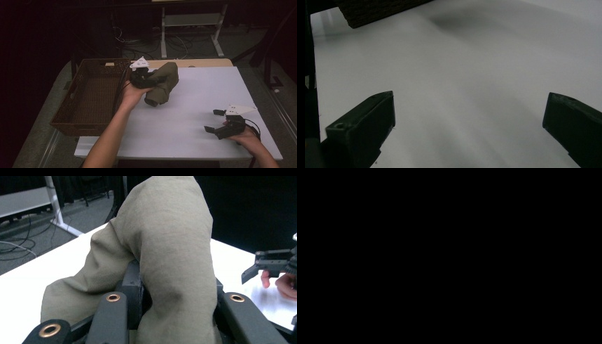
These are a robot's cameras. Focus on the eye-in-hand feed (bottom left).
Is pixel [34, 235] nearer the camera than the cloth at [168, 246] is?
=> No
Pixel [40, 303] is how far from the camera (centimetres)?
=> I'd say 29.2 centimetres.
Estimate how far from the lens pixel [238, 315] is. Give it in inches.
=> That's 2.4 inches.
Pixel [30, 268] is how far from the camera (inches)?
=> The depth is 14.9 inches.
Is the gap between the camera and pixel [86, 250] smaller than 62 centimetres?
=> Yes
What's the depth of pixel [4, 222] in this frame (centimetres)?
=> 163.2 centimetres, roughly.
